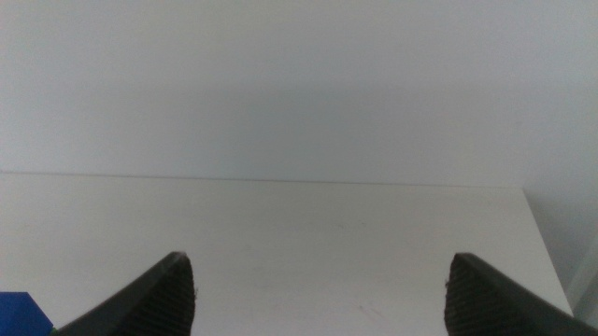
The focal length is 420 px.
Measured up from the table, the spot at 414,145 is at 7 centimetres.
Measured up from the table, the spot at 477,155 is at 5 centimetres.
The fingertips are 33 centimetres off the table.
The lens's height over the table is 43 centimetres.
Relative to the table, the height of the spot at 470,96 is 15 centimetres.
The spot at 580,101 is 14 centimetres above the table.
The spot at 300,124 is 10 centimetres above the table.
